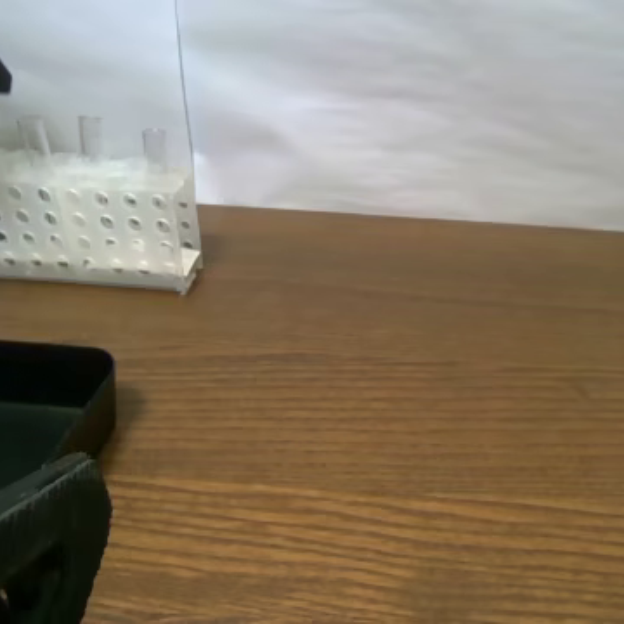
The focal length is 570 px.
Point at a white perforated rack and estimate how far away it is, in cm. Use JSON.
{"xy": [66, 217], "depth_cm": 43.3}
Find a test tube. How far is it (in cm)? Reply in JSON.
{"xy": [91, 123], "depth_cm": 57.3}
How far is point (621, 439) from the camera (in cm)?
35.4
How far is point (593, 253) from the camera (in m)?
0.578
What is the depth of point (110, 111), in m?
0.569
